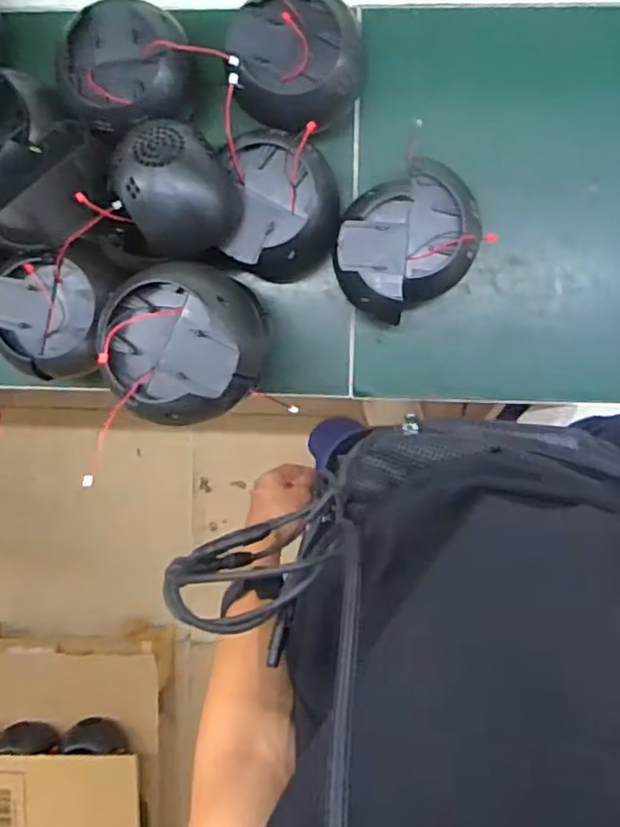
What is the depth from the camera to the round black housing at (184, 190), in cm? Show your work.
Opposite edges: (136, 125), (216, 249)
Real size parallel to the image plane ≈ 13.2 cm
Apparent size = sqrt((216 - 136)^2 + (249 - 125)^2) = 148 px
Focal length ≈ 660 px
Depth = focal length * real size / apparent size = 660 * 13.2 / 148 = 58.9 cm
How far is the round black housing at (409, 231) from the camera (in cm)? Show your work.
Opposite edges: (339, 286), (473, 194)
Real size parallel to the image plane ≈ 15.5 cm
Apparent size = sqrt((473 - 339)^2 + (286 - 194)^2) = 163 px
Depth = focal length * real size / apparent size = 660 * 15.5 / 163 = 62.8 cm
